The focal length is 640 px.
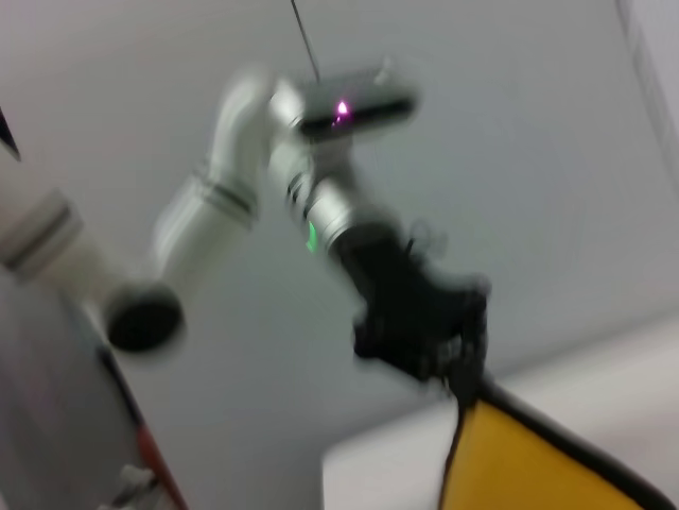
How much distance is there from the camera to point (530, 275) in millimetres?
860

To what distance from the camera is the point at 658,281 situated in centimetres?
86.6

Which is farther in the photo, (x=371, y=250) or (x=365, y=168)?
(x=365, y=168)

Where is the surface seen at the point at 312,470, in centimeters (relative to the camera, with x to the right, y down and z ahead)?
(-4.7, 29.5, 89.2)

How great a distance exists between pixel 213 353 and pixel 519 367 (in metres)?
0.409

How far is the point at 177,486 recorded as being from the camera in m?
0.891

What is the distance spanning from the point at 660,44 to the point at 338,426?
0.635 meters

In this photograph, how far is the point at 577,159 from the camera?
2.760ft

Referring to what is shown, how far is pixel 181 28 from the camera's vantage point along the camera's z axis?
78.3cm

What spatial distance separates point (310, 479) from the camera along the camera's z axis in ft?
2.937

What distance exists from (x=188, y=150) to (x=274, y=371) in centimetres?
31.2

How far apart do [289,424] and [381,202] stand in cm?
32.9

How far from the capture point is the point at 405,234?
0.840m

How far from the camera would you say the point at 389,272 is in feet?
1.558

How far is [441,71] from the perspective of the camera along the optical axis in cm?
81.9

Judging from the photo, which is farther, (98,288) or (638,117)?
(638,117)

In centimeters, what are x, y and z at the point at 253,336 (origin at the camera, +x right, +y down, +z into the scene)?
(-12.6, 10.7, 86.0)

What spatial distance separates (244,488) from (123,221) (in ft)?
1.307

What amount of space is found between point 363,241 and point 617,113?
52.1cm

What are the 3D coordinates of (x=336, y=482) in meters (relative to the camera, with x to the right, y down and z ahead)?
(-0.011, 0.257, 0.734)

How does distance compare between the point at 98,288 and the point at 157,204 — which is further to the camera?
the point at 157,204
